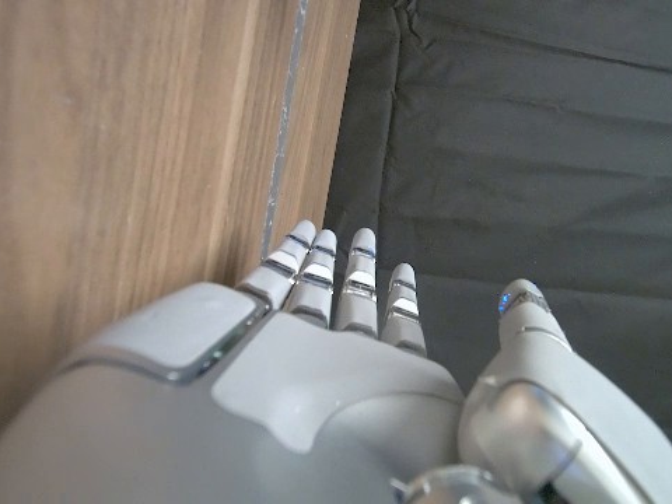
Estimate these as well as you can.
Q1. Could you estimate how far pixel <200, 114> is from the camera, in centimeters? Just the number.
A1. 16.1

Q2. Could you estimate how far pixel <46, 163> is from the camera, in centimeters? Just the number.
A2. 9.9

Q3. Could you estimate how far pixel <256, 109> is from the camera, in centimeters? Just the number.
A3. 21.8

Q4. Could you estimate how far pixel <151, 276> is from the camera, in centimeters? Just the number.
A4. 14.7

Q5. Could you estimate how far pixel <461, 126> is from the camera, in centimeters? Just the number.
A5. 51.5

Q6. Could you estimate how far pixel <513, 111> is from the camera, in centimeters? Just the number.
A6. 50.2

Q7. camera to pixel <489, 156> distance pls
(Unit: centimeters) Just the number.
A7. 51.2

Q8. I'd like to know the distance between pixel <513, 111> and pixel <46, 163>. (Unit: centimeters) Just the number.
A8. 59.2

